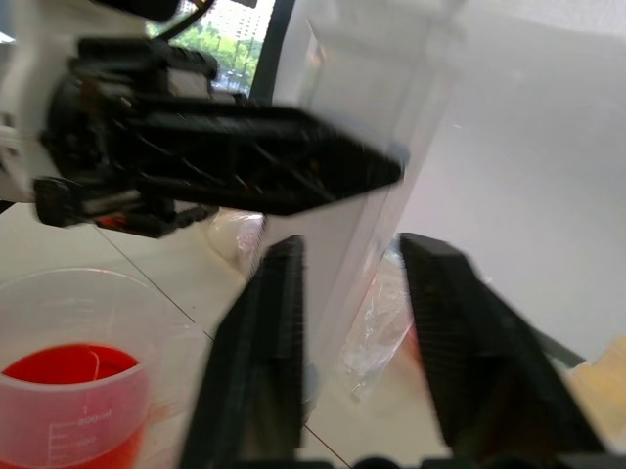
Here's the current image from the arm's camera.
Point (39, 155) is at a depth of 115 millimeters.
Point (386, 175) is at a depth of 94 millimeters.
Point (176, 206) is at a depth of 121 millimeters.
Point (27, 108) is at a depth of 110 millimeters.
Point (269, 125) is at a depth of 96 millimeters.
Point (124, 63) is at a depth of 107 millimeters.
